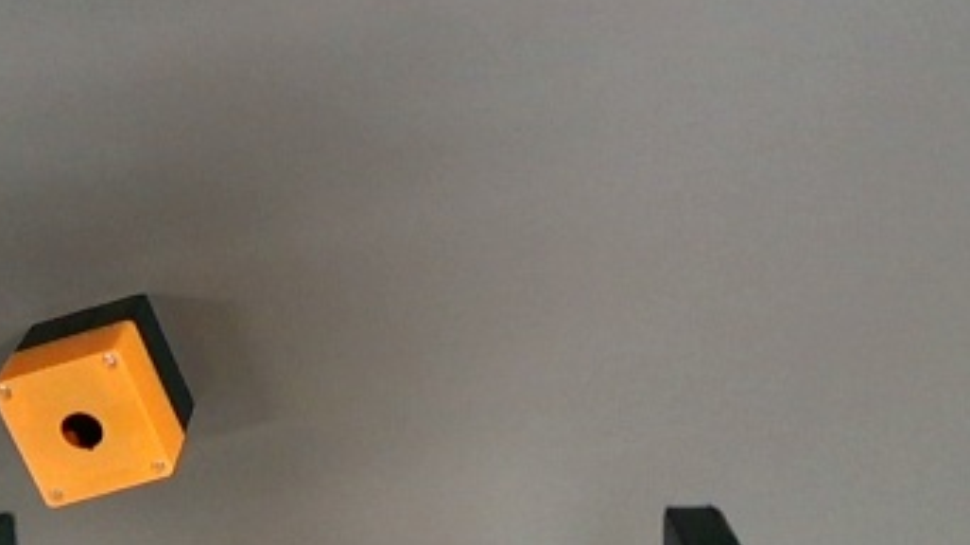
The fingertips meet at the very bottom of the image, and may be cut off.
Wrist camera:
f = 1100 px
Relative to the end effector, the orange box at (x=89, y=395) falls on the left.
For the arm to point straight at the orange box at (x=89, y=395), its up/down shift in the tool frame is 12 centimeters down.
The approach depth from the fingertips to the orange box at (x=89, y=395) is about 38 centimeters.
